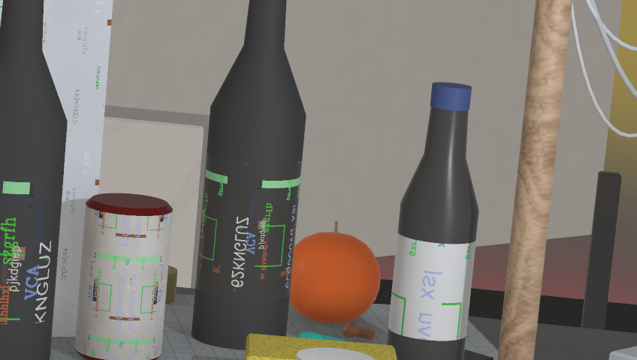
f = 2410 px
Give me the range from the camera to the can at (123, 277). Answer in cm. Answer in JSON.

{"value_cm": 180}

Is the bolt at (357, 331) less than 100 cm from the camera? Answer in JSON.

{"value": false}

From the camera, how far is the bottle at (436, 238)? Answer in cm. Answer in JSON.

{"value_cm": 181}

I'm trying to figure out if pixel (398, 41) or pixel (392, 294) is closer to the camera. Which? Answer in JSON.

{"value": "pixel (392, 294)"}

